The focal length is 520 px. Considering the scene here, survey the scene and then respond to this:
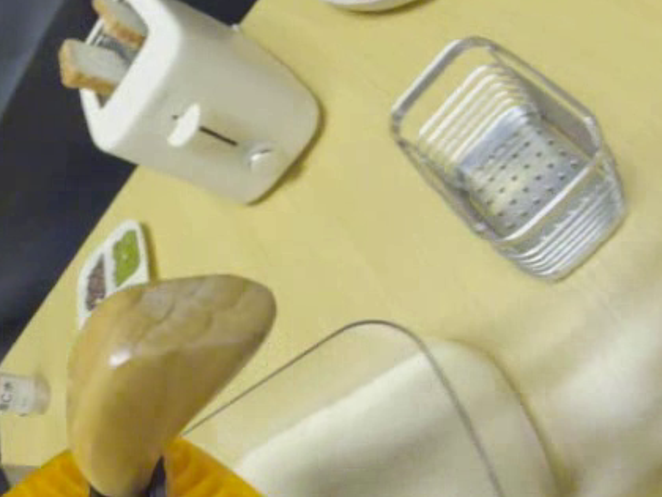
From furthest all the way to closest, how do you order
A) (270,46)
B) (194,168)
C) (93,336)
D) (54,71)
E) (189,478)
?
(54,71) → (270,46) → (194,168) → (189,478) → (93,336)

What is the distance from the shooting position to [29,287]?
2.563ft

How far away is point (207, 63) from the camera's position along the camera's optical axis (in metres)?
0.331

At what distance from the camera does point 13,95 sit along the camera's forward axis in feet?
1.858

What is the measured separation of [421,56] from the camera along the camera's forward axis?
1.217 ft

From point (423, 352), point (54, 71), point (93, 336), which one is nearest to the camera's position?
point (93, 336)

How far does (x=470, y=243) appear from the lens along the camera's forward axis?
31.5cm

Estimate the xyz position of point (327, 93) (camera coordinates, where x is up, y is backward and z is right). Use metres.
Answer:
(0.150, -0.430, 0.004)

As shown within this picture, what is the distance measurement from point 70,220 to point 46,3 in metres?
0.398

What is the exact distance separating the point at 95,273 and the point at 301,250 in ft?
1.101

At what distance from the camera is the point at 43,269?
0.772 meters

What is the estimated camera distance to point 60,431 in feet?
1.856

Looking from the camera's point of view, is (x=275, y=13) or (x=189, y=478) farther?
(x=275, y=13)

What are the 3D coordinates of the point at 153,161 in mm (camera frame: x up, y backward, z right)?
(78, -374, -136)

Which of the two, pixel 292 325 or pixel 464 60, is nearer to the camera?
pixel 464 60

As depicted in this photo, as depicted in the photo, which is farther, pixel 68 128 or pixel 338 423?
pixel 68 128

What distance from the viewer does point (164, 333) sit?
83mm

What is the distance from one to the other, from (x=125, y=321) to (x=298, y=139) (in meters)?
0.344

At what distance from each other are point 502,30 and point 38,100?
59.8 cm

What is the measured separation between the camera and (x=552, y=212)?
9.39 inches

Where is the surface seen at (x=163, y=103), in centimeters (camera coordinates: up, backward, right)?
(11.7, -33.0, -11.2)

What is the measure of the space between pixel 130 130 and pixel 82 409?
0.986 ft

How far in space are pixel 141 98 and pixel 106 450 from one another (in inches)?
11.82
